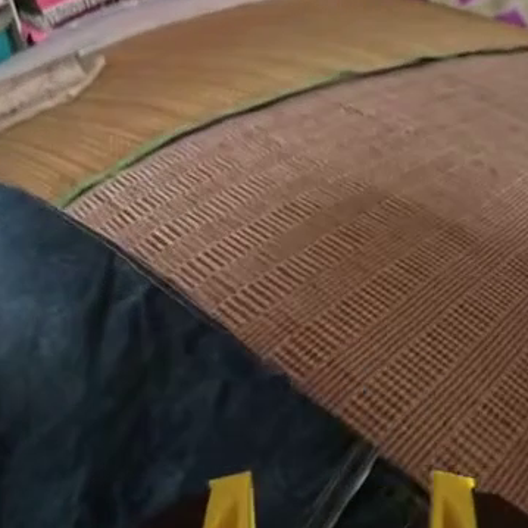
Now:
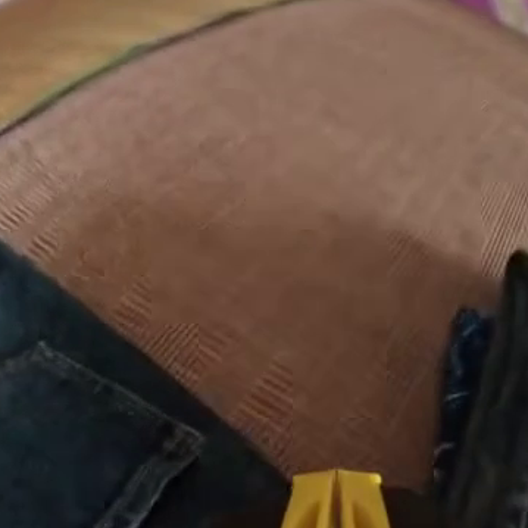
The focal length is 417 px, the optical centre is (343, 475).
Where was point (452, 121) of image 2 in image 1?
out of view
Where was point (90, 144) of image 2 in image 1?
[323, 136]
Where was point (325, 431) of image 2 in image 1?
out of view
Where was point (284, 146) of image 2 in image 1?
[504, 172]
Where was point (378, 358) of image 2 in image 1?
out of view
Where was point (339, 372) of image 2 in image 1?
out of view
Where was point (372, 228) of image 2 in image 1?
out of view
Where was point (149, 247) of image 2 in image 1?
[400, 229]
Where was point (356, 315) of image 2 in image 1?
out of view
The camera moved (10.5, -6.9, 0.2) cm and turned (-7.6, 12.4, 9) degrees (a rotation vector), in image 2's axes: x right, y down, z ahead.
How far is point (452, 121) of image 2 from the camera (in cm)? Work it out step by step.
In image 1: out of view, so can't triangulate
Estimated depth ≈ 43.0 cm
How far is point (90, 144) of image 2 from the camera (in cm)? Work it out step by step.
In image 1: (323, 136)
Lens distortion: too large to triangulate
Estimated depth ≈ 30.7 cm
